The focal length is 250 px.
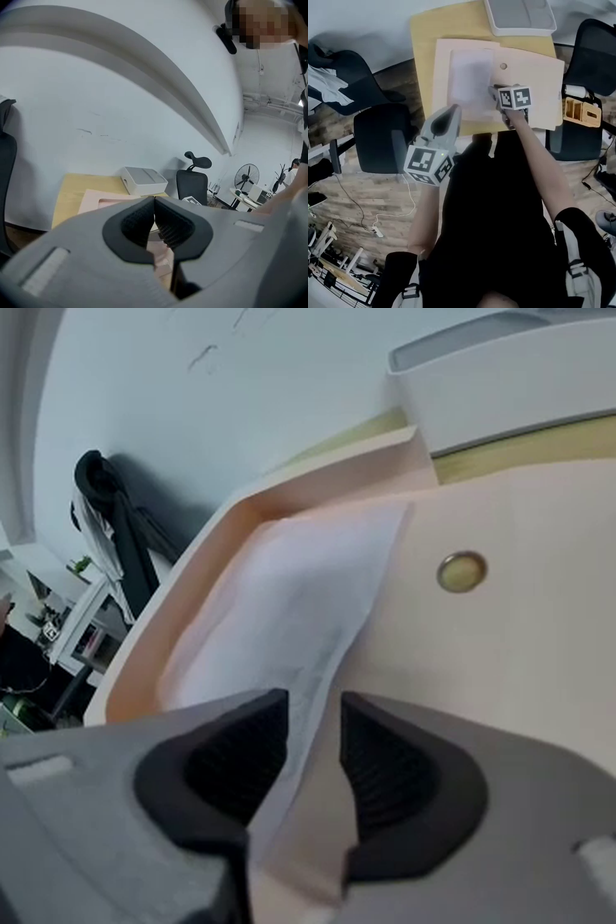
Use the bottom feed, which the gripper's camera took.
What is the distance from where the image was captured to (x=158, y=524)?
0.754 m

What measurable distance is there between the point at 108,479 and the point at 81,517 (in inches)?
5.48

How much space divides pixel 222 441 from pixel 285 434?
0.151 metres

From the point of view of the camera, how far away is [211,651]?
8.62 inches

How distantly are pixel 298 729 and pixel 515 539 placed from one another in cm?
17.3

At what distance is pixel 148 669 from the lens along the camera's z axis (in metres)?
0.209

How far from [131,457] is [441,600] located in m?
0.811

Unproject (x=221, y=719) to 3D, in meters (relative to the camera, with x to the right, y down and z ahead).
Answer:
(-0.029, 0.036, 0.082)

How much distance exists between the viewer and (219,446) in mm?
451

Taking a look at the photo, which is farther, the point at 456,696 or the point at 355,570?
the point at 355,570

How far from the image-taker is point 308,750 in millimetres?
138

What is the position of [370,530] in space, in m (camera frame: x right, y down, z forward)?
(0.051, -0.069, 0.191)

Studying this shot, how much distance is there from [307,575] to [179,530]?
0.765 metres

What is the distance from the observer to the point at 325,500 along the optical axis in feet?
0.756

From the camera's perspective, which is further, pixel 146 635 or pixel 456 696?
pixel 146 635

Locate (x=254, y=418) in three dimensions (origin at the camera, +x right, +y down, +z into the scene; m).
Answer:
(-0.107, -0.372, 0.377)

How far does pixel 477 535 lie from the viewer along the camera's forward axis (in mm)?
136

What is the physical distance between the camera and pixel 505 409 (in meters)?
0.128

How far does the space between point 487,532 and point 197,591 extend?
0.247 m

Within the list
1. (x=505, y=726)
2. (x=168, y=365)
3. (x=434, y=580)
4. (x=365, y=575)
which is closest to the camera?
(x=505, y=726)

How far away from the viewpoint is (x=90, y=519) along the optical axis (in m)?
0.547

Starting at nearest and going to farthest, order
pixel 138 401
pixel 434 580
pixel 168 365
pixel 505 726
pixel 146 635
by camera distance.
pixel 505 726 → pixel 434 580 → pixel 146 635 → pixel 168 365 → pixel 138 401

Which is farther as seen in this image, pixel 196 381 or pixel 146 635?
pixel 196 381
